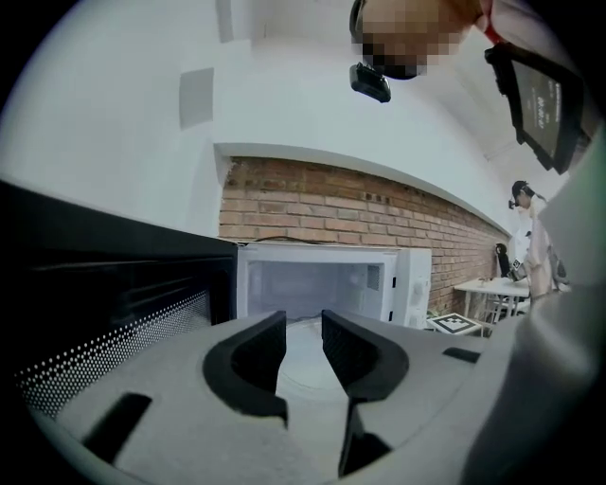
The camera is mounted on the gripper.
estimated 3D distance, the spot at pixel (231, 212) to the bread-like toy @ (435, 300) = Not in this picture.
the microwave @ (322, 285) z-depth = 53 centimetres.
